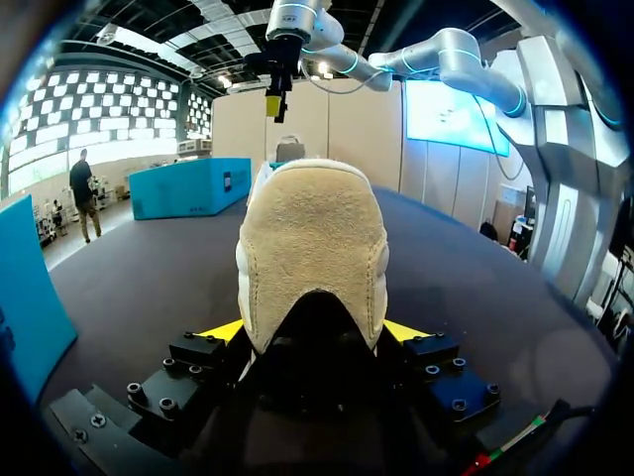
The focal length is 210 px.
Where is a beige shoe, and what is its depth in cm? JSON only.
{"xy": [313, 235], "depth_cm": 8.4}
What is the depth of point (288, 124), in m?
2.137
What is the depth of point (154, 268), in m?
0.223
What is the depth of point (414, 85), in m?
1.468
